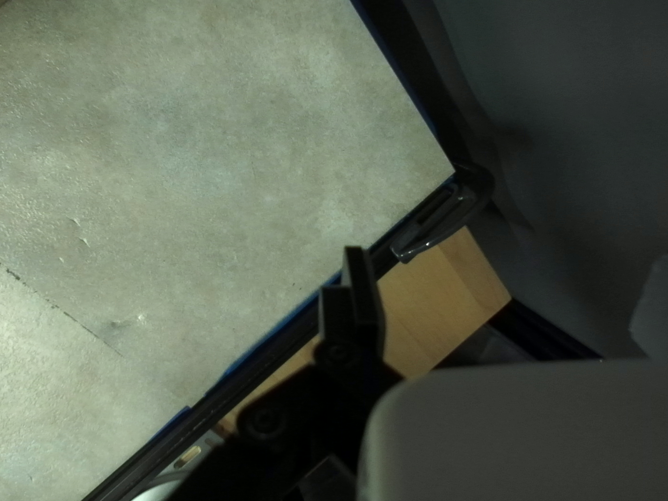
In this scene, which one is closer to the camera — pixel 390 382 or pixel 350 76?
pixel 390 382

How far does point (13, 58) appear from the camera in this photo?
0.289m

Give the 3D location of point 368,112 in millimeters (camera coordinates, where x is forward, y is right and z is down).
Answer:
(386, 26, -107)

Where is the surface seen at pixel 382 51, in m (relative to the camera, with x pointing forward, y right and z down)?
(0.373, 0.036, -0.148)

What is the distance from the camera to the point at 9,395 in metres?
0.360

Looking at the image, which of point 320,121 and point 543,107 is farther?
point 543,107

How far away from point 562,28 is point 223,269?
291mm

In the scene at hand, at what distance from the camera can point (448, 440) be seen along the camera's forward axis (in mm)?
71

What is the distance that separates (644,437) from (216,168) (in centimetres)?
32.6

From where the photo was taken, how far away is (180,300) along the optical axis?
38.3 centimetres

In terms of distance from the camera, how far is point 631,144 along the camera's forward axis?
14.06 inches

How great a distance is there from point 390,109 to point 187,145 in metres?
0.159

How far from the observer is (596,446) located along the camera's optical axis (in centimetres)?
6.9

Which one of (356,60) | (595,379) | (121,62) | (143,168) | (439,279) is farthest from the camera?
(439,279)

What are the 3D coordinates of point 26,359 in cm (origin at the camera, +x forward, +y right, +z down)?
(35.6, -23.2, 8.2)

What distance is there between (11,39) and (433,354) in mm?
431

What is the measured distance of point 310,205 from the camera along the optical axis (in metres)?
0.395

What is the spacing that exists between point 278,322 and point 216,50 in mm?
219

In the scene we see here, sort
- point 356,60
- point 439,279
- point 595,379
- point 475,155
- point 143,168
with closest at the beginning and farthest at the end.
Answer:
point 595,379
point 143,168
point 356,60
point 439,279
point 475,155

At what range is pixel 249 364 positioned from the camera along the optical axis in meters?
0.415

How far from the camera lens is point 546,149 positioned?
436 millimetres

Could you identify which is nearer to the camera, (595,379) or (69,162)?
(595,379)

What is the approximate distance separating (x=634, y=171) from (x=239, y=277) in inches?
11.89
